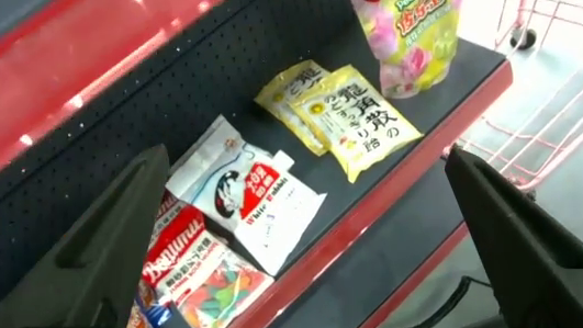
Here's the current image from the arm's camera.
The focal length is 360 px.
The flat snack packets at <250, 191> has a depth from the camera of 20.9 inches.
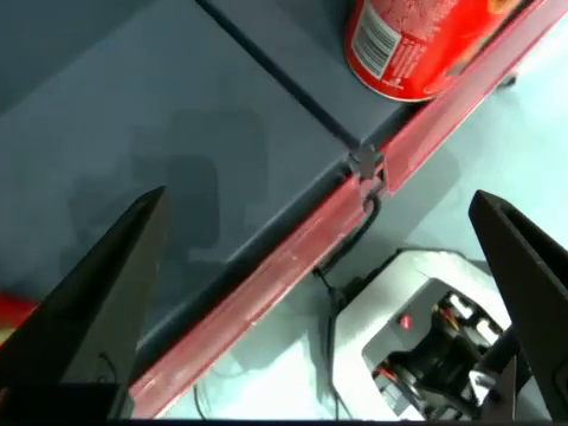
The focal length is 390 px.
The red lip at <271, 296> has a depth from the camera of 8.3 inches.
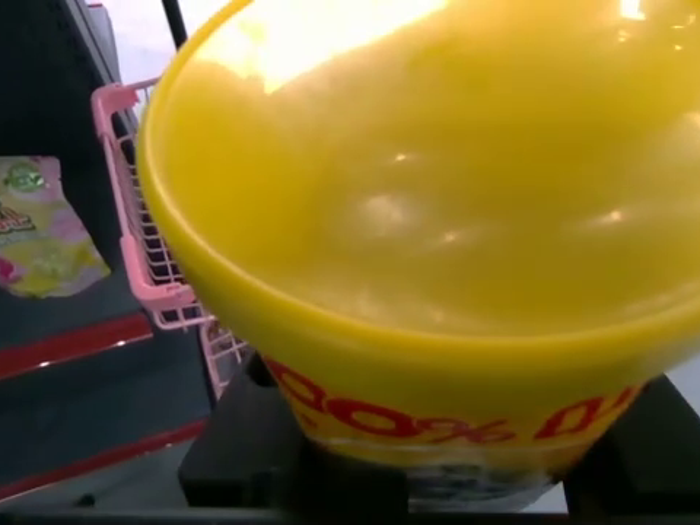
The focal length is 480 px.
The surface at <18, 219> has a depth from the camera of 23.0 inches.
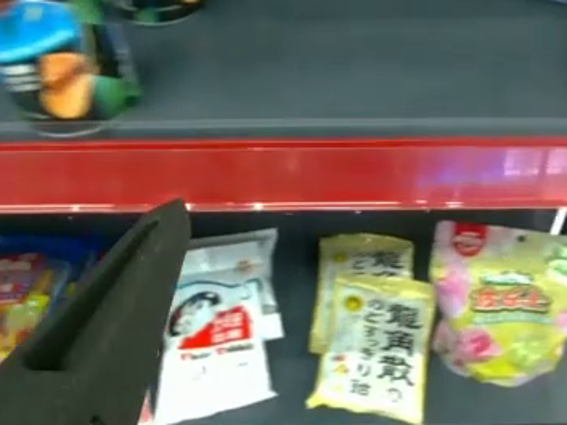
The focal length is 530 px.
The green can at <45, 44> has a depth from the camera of 10.8 inches.
